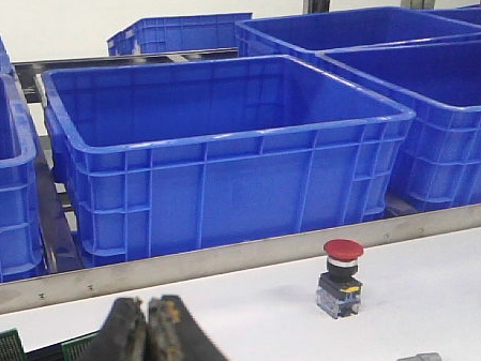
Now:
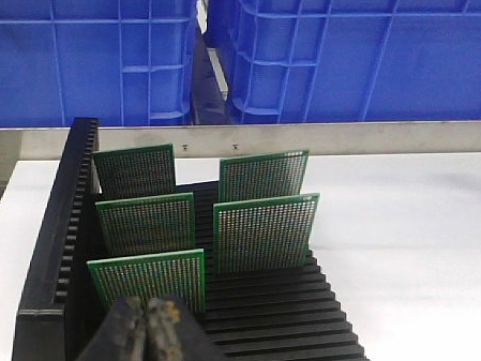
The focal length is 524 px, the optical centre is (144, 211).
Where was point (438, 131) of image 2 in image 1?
[263, 247]
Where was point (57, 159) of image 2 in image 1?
out of view
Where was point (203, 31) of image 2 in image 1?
[50, 167]
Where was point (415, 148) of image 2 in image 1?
[247, 264]
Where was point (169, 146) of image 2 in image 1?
[14, 331]
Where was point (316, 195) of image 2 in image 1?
out of view
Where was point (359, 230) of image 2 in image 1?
out of view
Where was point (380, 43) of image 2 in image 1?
[200, 184]
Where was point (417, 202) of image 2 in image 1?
[253, 324]
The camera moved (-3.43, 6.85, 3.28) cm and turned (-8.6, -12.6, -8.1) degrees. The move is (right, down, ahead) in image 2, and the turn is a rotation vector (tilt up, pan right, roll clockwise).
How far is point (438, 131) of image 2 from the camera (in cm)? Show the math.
Match in image 1: (263, 247)
Lens distortion: small
With the camera's turn undone = (263, 247) rotated by (8.6, 12.6, 8.1) degrees = (391, 194)
Disparity in y = 194 - 131 = 63 px
Pixels from centre = 194 - 211 = -17 px
Depth = (focal length * move down - pixels from centre * move ahead) / disparity = (524 * 6.85 - (-17) * 3.28) / 63 = (3589.4 - (-55.76)) / 63 = 3645.16 / 63 = 57.9 cm
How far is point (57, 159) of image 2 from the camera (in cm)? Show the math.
Match in image 1: out of view, so can't triangulate
Estimated depth ≈ 58.9 cm
